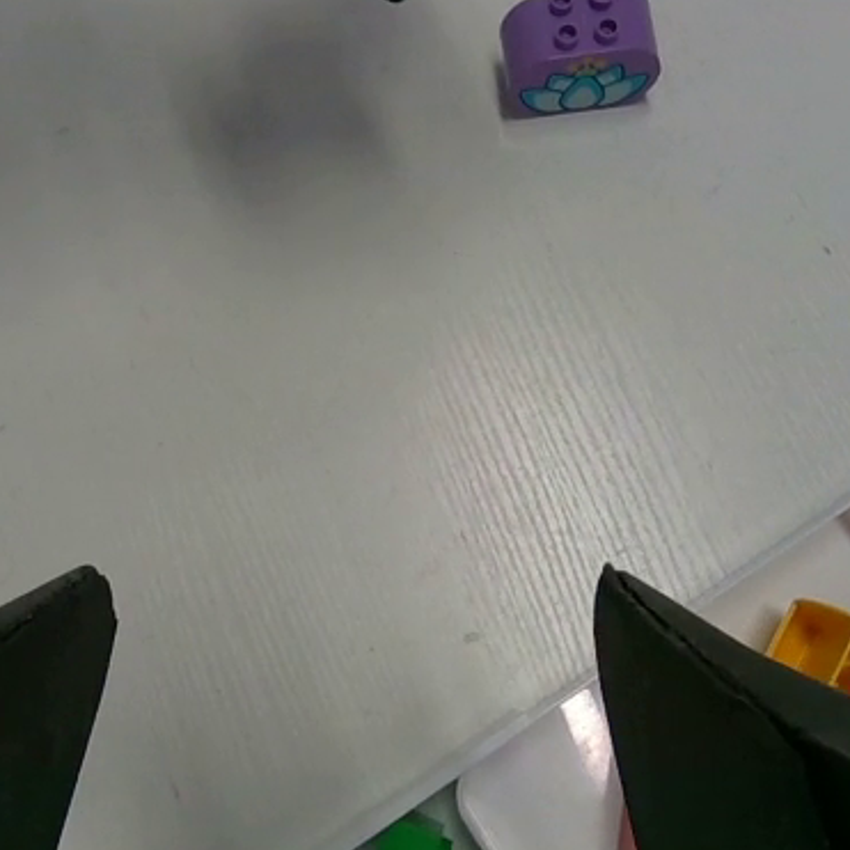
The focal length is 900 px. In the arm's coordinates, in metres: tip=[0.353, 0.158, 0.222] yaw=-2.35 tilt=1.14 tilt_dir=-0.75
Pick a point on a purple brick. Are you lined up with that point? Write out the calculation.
Purple brick: at (580, 49)
Going straight down, the gripper lands at: (412, 669)
Gap right in the picture ≈ 0.070 m
Gap up in the picture ≈ 0.241 m
Picture right, in the arm's axes = (cos(yaw), sin(yaw)) = (cos(-2.35), sin(-2.35)) = (-0.703, -0.711)
Picture up, in the arm's axes = (-sin(yaw), cos(yaw)) = (0.711, -0.703)
Move = gap right * picture right + gap up * picture up = 0.070 * (-0.703, -0.711) + 0.241 * (0.711, -0.703) = (0.122, -0.219) m
Goal = tip + move = (0.353, 0.158) + (0.122, -0.219) = (0.475, -0.061) m
Length of the move = sqrt(0.122^2 + (-0.219)^2) = 0.251 m
Lined up (within 0.02 m)? 0.251 >= 0.02, so no
